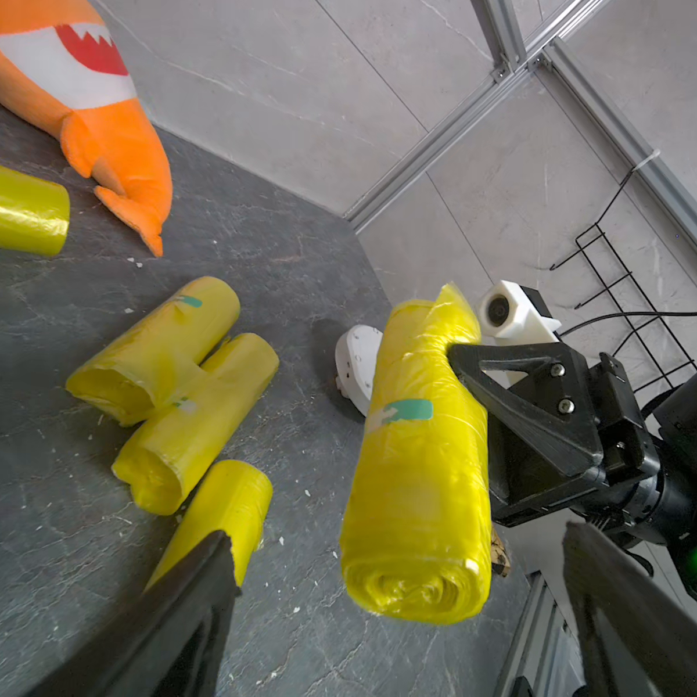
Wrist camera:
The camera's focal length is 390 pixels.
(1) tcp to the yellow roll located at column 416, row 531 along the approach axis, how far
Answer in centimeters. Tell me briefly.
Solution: Around 2.1cm to go.
